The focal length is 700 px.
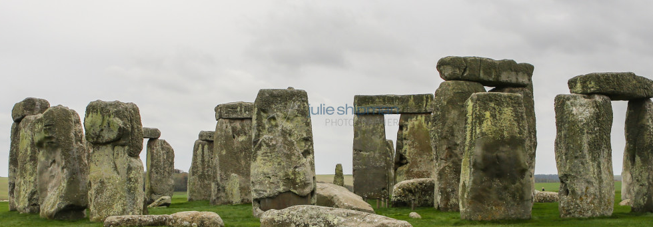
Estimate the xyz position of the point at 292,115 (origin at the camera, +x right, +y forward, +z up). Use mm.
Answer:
(-777, 15928, -38)

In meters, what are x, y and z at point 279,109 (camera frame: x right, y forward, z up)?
(-1.06, 15.94, 0.10)

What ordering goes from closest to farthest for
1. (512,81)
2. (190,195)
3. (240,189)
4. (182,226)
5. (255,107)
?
1. (182,226)
2. (255,107)
3. (512,81)
4. (240,189)
5. (190,195)

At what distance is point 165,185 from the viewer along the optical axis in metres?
29.9

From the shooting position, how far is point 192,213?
13.0 meters

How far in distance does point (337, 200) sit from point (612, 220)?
20.4 ft

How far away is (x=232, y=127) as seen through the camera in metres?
24.8

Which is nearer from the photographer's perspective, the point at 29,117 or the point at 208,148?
the point at 29,117

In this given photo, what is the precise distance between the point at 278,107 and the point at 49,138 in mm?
5360

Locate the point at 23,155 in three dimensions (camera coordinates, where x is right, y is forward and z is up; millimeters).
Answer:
(-8003, 18640, -1118)

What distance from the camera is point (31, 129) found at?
713 inches

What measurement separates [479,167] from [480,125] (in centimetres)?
78

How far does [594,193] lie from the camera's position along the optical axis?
45.3 ft

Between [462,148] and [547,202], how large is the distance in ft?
15.7

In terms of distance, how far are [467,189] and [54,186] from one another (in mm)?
9617

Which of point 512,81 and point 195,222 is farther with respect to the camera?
point 512,81

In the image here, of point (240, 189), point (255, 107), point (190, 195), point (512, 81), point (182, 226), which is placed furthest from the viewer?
point (190, 195)

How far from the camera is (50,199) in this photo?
52.3ft

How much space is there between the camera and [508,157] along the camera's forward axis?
13.0m

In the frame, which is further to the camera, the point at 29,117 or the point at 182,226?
the point at 29,117

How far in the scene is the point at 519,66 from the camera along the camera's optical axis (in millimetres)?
19616

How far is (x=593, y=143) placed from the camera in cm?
1397

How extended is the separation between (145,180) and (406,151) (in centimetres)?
1341
